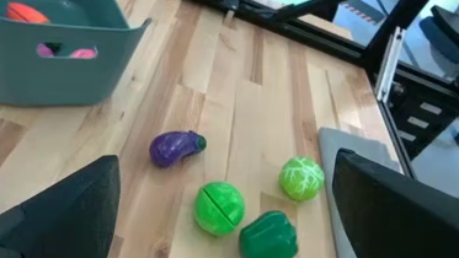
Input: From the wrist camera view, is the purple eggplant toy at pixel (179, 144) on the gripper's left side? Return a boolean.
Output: True
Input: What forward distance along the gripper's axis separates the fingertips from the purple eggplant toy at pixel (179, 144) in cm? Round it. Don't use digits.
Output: Thirty centimetres
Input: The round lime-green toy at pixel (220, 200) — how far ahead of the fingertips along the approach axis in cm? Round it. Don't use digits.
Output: Twenty-three centimetres
